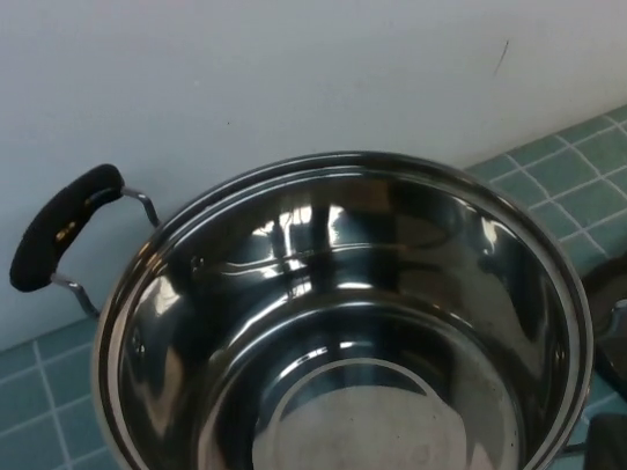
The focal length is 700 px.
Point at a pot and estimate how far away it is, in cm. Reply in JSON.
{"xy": [342, 353], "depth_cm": 47.4}
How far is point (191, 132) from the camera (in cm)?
45.5
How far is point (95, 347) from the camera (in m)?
0.331
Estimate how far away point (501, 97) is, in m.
0.559
